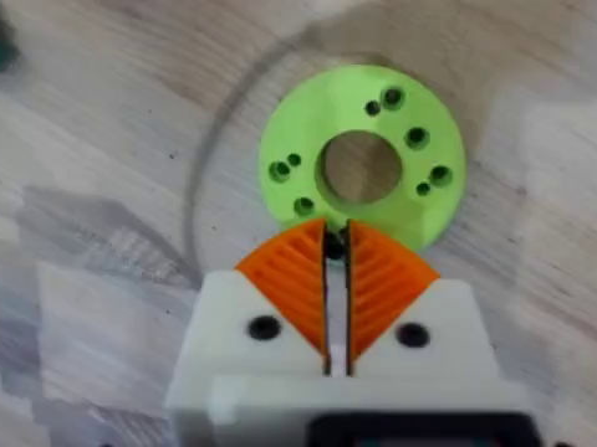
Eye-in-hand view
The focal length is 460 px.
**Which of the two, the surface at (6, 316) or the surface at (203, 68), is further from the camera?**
surface at (6, 316)

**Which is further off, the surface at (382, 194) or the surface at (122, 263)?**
surface at (122, 263)

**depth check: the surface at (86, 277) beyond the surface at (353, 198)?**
yep

